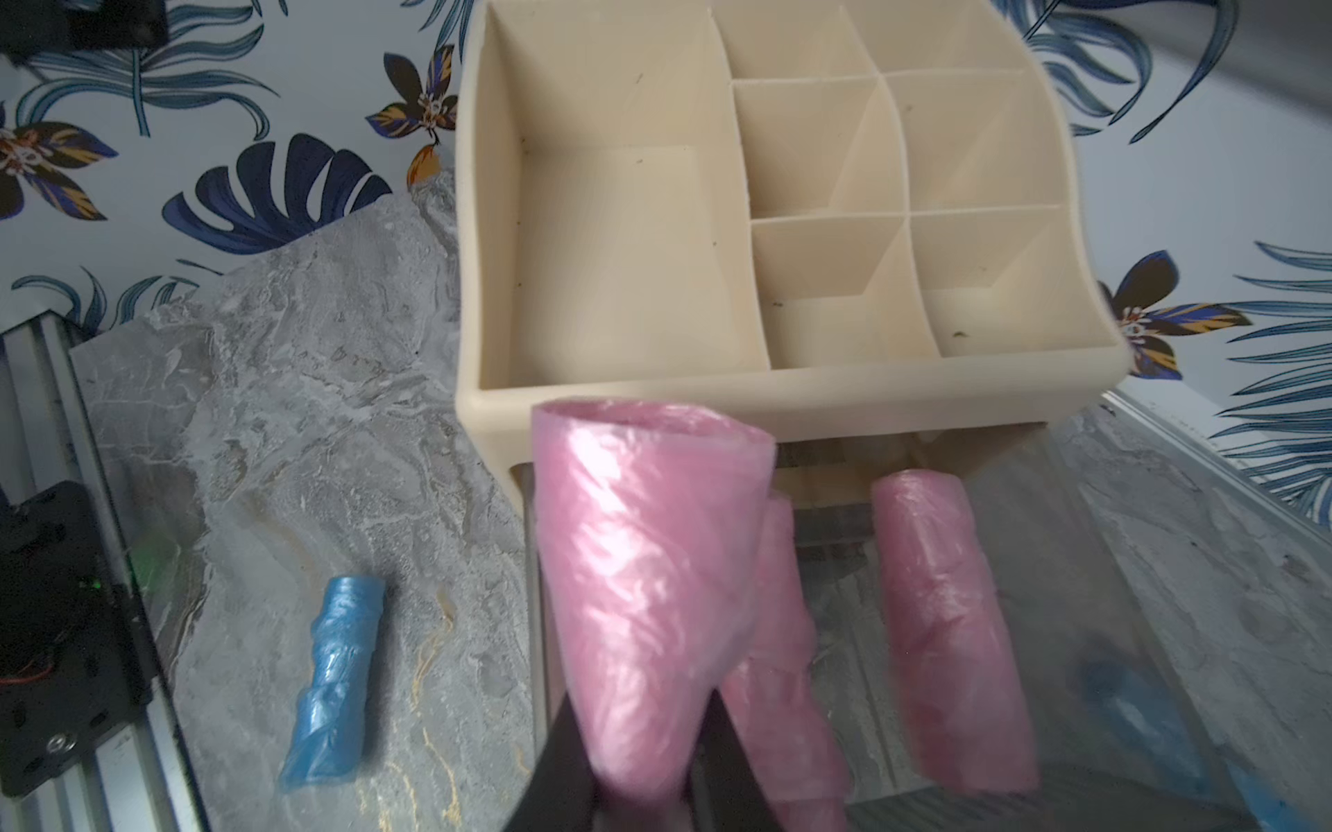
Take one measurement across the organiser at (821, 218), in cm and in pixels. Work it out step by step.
Physical size ≈ 20.2 cm
Opposite edges: (462, 254), (1072, 166)
Size in pixels = sqrt((1072 - 462)^2 + (254 - 166)^2) = 616 px
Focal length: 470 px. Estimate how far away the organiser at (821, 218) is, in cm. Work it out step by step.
Depth = focal length * physical size / size in pixels = 470 * 20.2 / 616 = 15.4 cm
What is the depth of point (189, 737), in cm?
30.0
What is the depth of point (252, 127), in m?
0.469
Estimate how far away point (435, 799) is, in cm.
28.8
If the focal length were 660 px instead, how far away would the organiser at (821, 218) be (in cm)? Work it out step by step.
Depth = focal length * physical size / size in pixels = 660 * 20.2 / 616 = 21.6 cm
